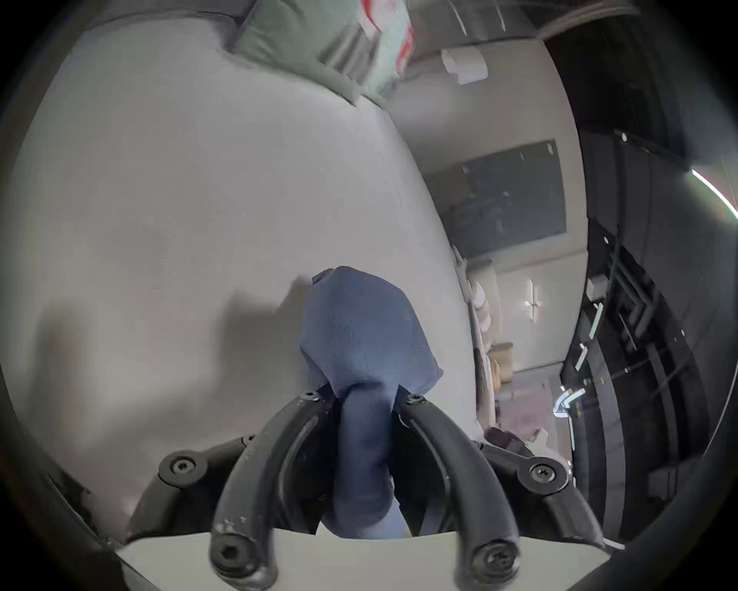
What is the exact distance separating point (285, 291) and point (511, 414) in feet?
26.560

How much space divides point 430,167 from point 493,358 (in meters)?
4.261

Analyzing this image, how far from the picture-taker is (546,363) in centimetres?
442.6

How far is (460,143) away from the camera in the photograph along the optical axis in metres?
2.078

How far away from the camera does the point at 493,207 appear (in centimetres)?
254.2

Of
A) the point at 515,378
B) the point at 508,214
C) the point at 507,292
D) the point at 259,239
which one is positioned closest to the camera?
the point at 259,239

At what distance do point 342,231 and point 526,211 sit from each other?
329.8cm

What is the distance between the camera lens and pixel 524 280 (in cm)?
311.7

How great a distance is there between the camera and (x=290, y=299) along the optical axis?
0.521 ft

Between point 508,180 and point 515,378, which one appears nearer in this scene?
point 508,180

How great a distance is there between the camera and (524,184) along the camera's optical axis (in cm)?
217.5

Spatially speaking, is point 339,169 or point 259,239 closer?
point 259,239

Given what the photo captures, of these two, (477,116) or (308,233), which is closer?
(308,233)

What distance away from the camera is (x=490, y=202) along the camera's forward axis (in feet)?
8.223

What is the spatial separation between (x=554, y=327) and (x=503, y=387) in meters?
2.810

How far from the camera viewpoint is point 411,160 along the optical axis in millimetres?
956

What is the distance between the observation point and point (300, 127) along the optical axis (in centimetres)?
20.8

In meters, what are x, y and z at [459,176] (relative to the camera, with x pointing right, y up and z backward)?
(0.815, 1.079, -1.694)

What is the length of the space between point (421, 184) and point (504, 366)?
5336 millimetres

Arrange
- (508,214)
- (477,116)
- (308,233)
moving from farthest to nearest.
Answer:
1. (508,214)
2. (477,116)
3. (308,233)

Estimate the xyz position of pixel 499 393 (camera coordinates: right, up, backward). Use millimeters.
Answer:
(4161, -3150, -5769)

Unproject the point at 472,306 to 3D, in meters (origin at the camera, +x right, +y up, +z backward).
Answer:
(1.402, -0.157, -2.748)

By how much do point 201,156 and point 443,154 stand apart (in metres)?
2.874
